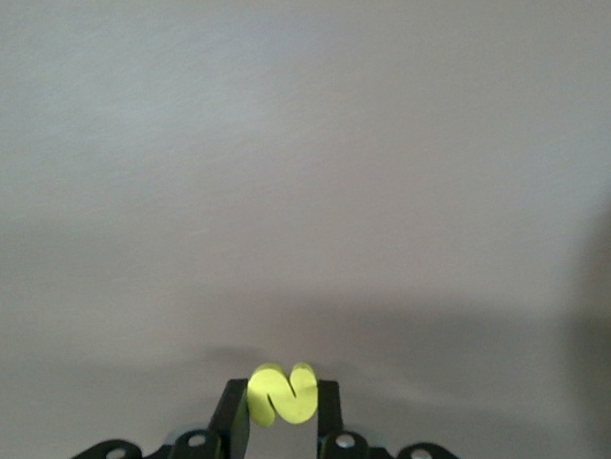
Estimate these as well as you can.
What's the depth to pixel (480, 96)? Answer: 18.2 cm.
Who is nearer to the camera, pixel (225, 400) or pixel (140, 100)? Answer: Pixel (225, 400).
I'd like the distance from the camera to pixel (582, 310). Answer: 18.3 cm.
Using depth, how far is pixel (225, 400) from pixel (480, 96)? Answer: 15.1 cm.
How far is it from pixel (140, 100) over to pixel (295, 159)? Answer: 6.7 cm.
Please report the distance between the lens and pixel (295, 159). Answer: 18.3 cm.
